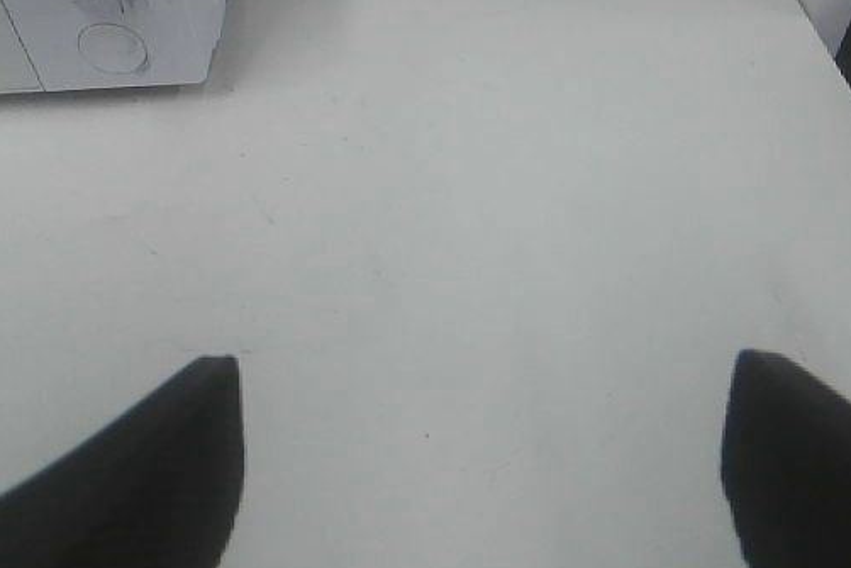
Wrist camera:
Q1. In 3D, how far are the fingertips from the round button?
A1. About 43.0 centimetres from the round button.

